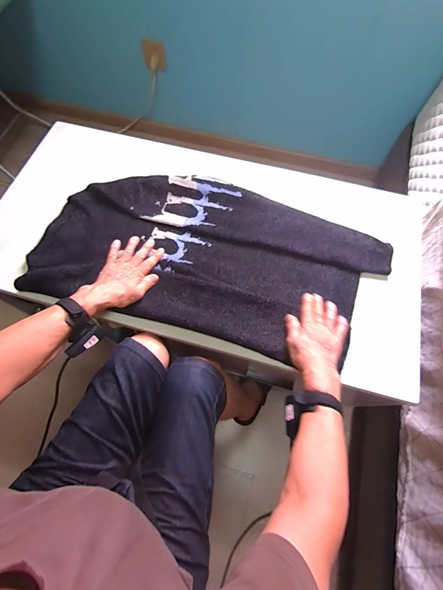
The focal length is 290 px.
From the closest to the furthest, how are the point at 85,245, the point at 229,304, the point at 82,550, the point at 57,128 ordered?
the point at 82,550
the point at 229,304
the point at 85,245
the point at 57,128

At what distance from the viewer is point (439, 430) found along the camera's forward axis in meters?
0.514

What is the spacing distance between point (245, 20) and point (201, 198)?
2.594 ft

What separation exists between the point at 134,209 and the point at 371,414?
2.878ft

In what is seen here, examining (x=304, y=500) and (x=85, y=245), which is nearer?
(x=304, y=500)

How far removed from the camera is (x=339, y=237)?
0.642m

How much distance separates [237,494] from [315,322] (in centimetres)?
59.1

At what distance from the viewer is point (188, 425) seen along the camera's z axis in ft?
1.636

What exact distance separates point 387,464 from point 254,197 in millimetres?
761

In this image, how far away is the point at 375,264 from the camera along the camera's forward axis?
62.3 cm

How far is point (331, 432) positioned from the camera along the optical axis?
0.397 m

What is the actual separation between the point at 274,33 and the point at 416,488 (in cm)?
139.3

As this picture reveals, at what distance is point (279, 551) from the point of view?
0.274 m

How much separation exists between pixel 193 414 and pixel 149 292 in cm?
25.1

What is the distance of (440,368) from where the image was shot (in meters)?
0.559

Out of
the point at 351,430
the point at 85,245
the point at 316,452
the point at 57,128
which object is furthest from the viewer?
the point at 351,430

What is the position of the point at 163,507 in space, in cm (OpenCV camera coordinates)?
(-9.1, 33.7, 45.6)

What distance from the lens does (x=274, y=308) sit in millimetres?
576

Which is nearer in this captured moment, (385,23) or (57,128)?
(57,128)

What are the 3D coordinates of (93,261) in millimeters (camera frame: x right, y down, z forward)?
(-272, -71, 610)

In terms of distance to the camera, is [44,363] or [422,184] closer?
[44,363]

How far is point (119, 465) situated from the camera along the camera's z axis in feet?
1.677

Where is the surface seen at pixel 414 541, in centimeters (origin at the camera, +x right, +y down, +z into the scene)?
(34.1, 43.7, 51.0)
